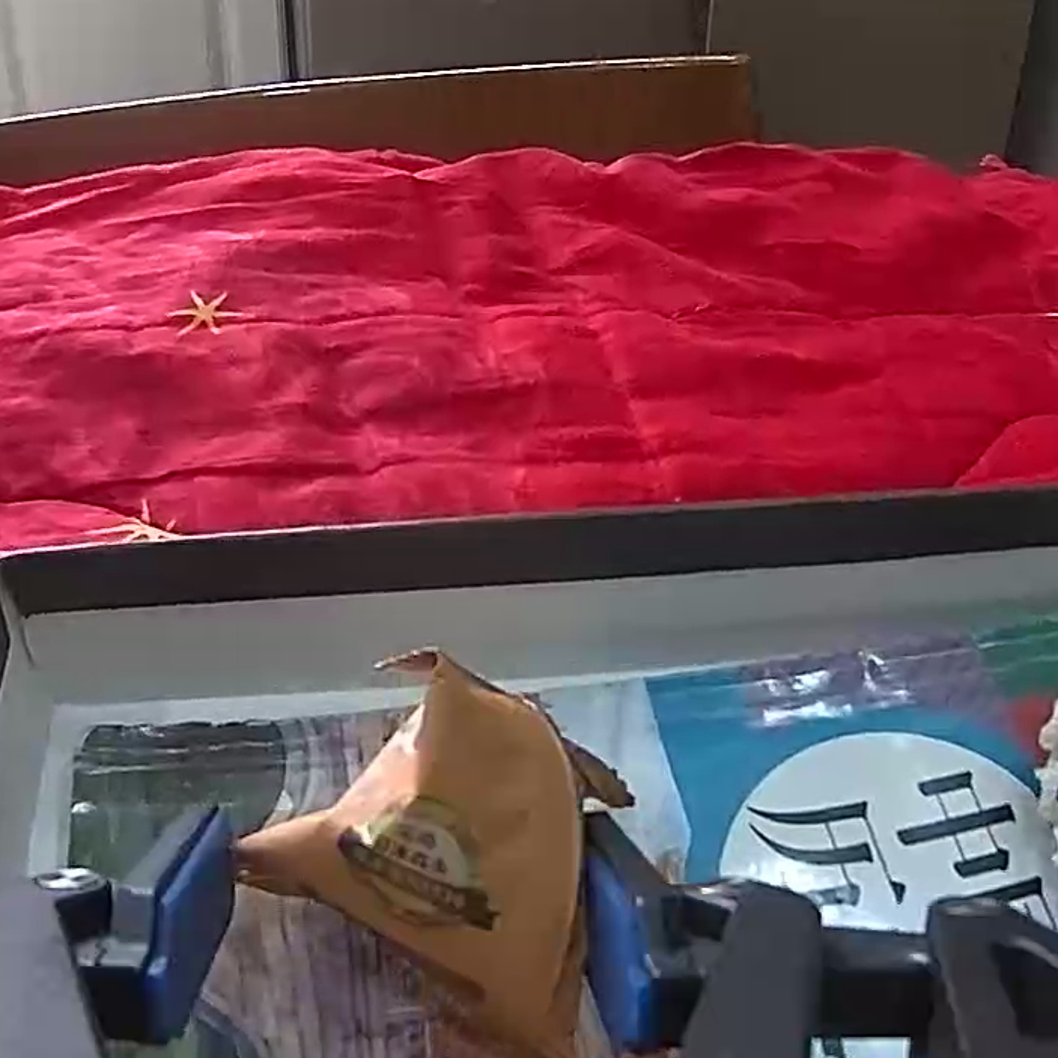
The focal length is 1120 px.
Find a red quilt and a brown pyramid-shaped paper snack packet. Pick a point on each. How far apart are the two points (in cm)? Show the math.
Red quilt: at (408, 330), depth ~ 30.3 cm
Brown pyramid-shaped paper snack packet: at (459, 839), depth ~ 12.9 cm
Offset across the image ~ 9.6 cm
Depth offset = 30.3 - 12.9 = 17.4 cm
Distance = sqrt(offset across the image**2 + depth offset**2) = sqrt(9.6**2 + 17.4**2) = 19.9 cm
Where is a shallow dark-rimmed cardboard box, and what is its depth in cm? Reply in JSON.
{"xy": [649, 530], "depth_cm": 20.0}
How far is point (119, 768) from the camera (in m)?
0.195
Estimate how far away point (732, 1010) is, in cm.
7.9
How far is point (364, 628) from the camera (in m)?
0.204
